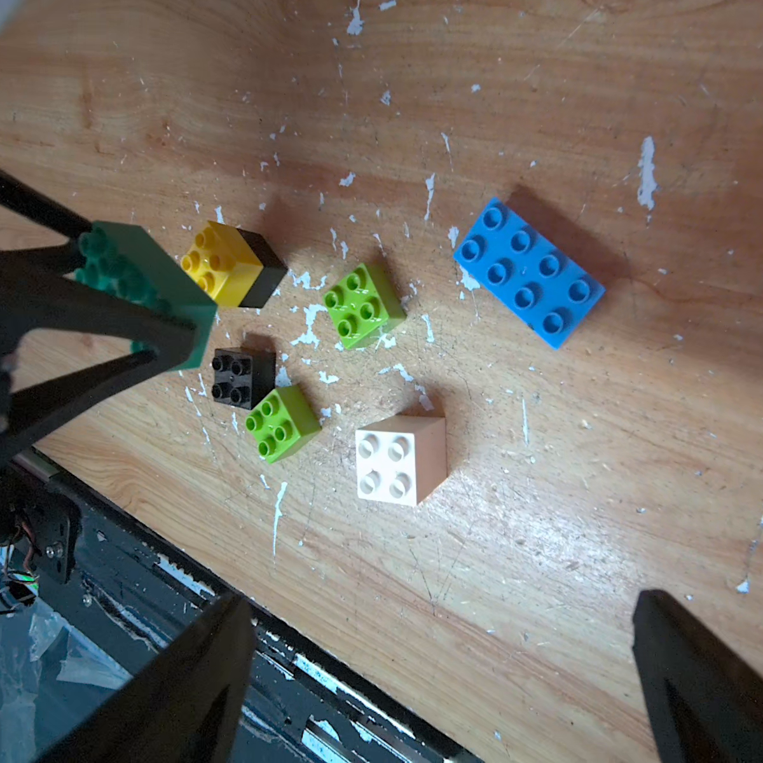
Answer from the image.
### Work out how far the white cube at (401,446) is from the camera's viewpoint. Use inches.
about 8 in

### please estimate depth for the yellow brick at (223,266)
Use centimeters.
about 23 cm

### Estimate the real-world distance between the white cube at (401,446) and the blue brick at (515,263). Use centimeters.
about 9 cm

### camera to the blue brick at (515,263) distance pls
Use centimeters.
about 19 cm

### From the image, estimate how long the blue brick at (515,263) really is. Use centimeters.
about 6 cm

